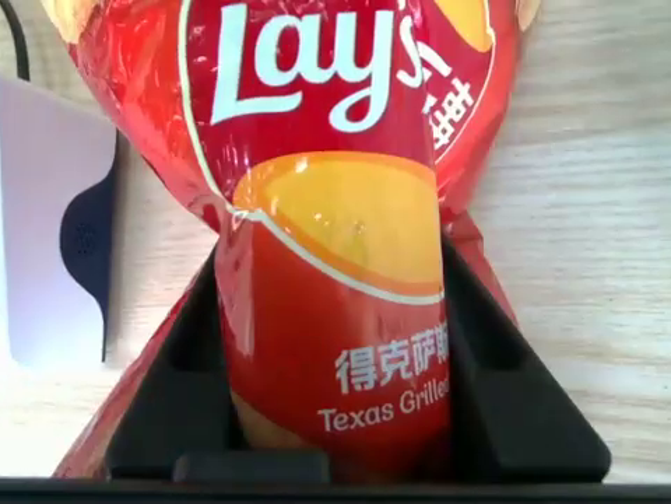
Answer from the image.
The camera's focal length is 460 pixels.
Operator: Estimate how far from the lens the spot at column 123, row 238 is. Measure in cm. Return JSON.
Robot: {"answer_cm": 20.9}
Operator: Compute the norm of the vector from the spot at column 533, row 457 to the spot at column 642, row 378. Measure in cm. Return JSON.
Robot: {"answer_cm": 14.2}
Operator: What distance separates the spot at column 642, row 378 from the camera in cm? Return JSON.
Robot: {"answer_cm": 17.8}
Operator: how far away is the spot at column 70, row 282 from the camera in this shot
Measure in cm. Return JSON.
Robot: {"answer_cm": 17.4}
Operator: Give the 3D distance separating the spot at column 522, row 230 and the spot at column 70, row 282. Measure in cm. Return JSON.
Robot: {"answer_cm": 18.0}
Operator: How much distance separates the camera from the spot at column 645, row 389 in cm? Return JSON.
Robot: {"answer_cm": 17.7}
